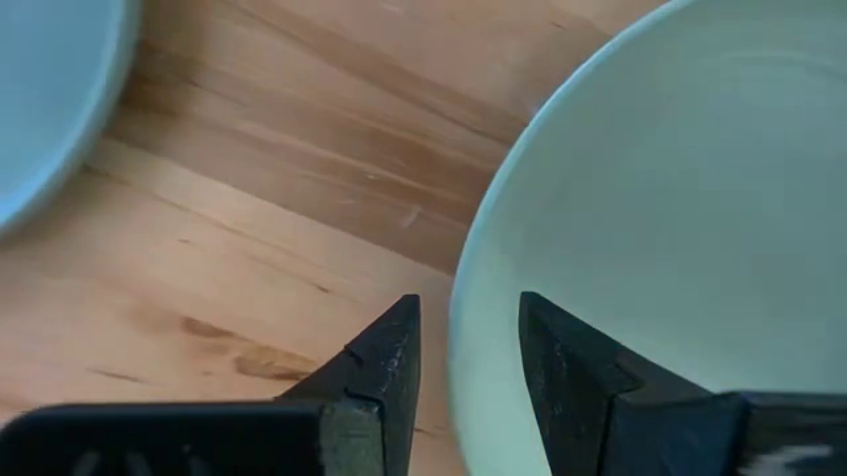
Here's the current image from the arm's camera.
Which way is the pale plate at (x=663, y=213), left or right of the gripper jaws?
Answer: right
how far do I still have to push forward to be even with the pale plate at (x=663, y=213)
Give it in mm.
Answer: 39
